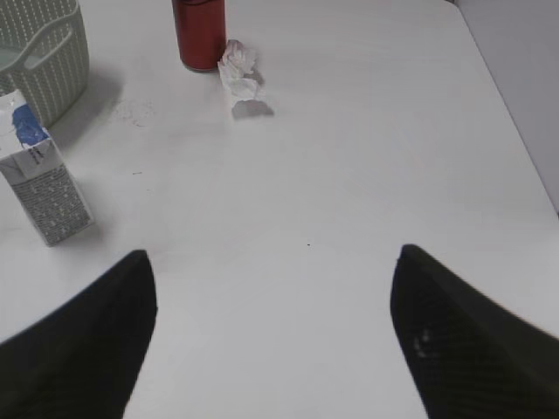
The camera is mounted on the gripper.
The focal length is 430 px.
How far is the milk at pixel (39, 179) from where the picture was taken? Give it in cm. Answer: Around 29.8 cm
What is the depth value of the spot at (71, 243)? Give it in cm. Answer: Around 34.9 cm
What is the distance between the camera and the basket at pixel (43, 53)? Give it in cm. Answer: Around 37.8 cm
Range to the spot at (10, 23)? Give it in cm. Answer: Around 47.7 cm
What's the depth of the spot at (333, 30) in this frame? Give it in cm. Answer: Around 55.9 cm
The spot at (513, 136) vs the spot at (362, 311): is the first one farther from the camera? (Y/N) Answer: Y
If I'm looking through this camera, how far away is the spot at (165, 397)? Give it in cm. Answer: Around 28.2 cm
